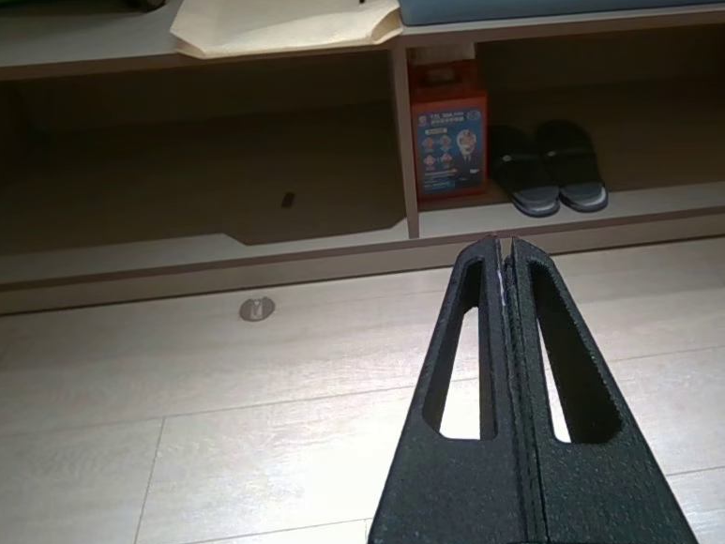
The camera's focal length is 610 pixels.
1. The spot at (282, 543) is how far from the camera? Answer in a sentence.
Looking through the camera, the spot at (282, 543) is about 0.77 m away.
2. From the camera, how far is the spot at (653, 122)? Answer in a sentence.
The spot at (653, 122) lies at roughly 1.23 m from the camera.
3. At what distance from the camera does the spot at (137, 207) appear? Answer in a sentence.
The range from the camera to the spot at (137, 207) is 1.20 m.
4. Estimate the extra distance from the camera to the spot at (319, 101) compared with the spot at (217, 2). Answer in a sentence.
The additional distance from the camera to the spot at (319, 101), beyond the spot at (217, 2), is 0.49 m.
